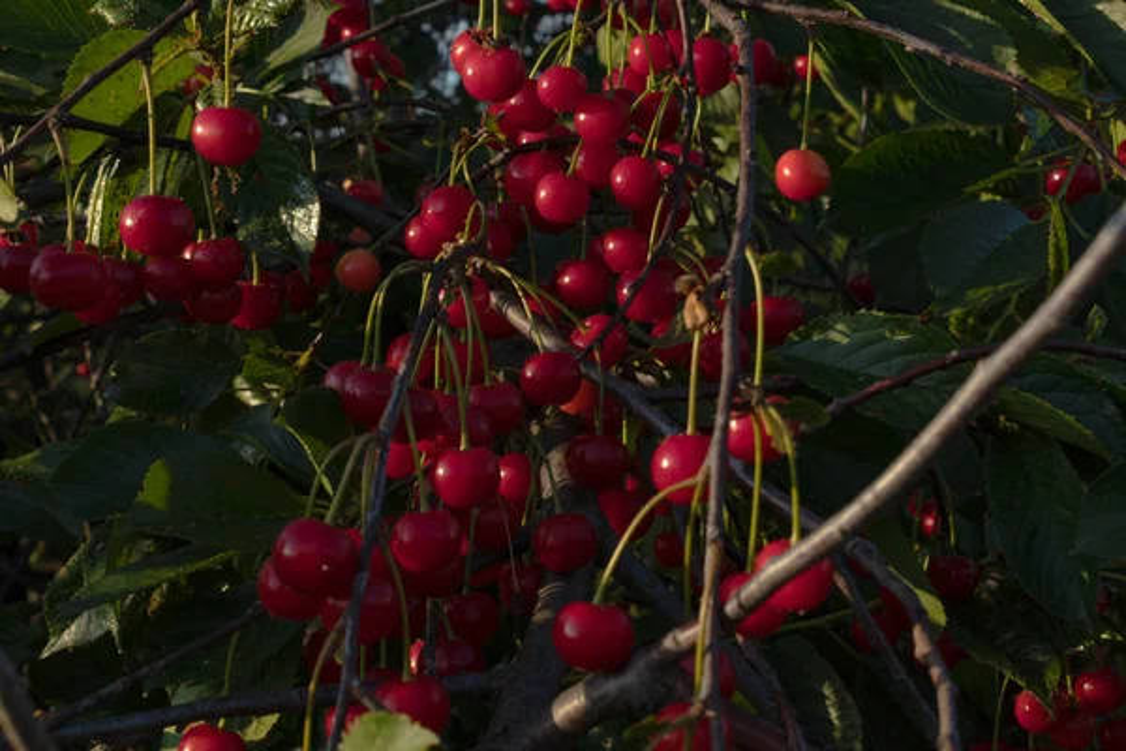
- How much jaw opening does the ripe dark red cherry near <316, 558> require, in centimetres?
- 2 cm
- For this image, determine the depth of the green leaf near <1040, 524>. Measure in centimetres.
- 54 cm
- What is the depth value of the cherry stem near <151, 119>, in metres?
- 0.55 m
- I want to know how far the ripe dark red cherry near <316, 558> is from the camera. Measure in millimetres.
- 413 mm
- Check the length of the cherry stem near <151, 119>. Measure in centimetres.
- 4 cm
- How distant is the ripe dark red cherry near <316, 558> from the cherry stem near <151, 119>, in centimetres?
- 19 cm
